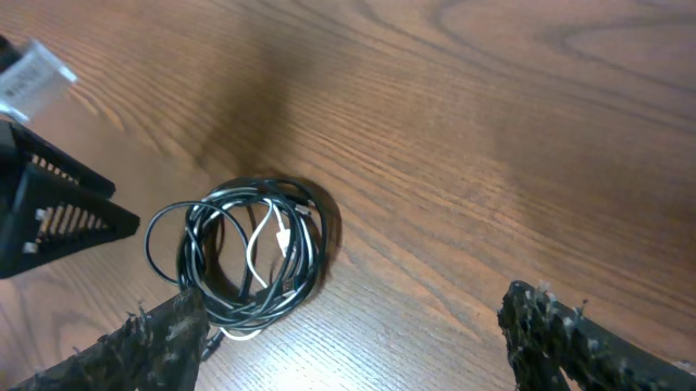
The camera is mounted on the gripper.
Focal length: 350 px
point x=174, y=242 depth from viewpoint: 14.1 inches
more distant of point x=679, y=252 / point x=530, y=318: Point x=679, y=252
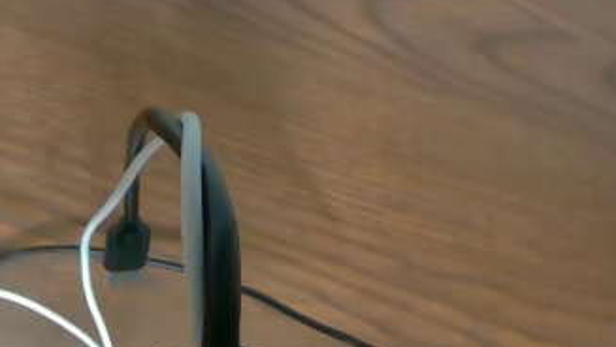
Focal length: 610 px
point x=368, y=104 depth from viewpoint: 18.4 inches
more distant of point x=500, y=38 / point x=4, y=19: Point x=500, y=38
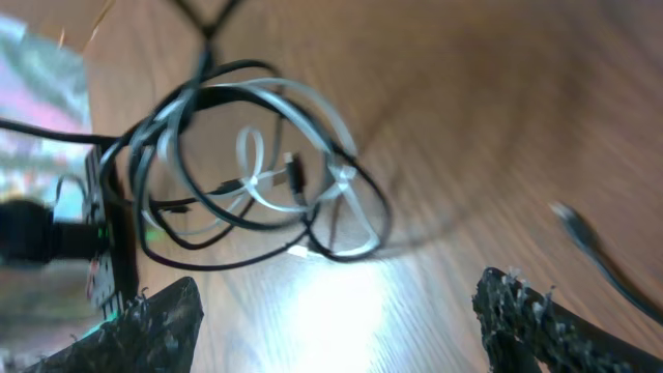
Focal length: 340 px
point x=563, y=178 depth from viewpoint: 9.0 inches
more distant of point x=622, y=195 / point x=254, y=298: Point x=254, y=298
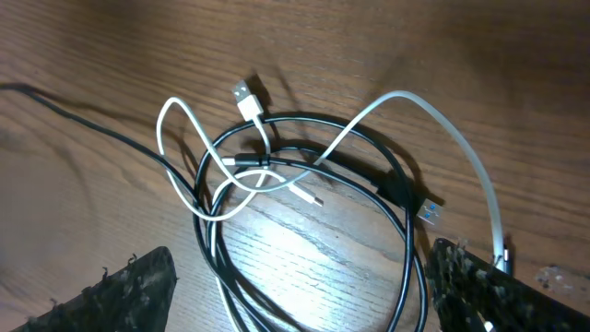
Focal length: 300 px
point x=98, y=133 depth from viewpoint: 10.2 inches
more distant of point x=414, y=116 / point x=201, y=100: Point x=201, y=100
